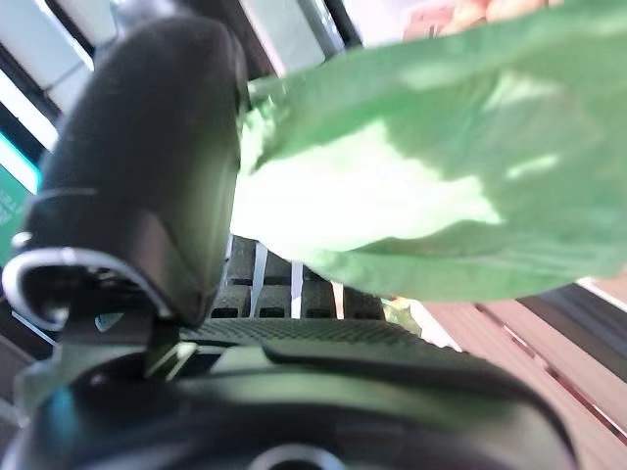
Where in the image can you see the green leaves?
[441, 175]

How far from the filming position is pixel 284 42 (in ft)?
6.192
